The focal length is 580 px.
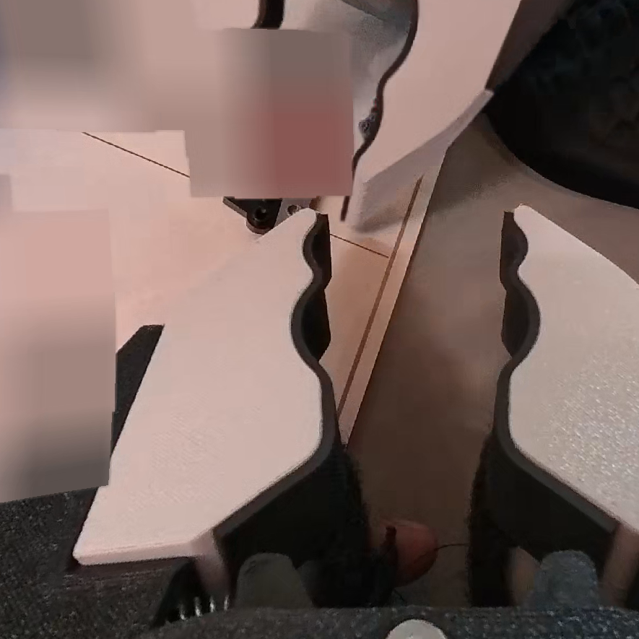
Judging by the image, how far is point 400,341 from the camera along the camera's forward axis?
17.2 cm

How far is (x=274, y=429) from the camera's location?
0.080 m

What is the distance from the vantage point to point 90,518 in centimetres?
7.4

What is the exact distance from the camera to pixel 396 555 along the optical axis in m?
0.151

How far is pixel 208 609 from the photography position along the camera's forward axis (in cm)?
7.3
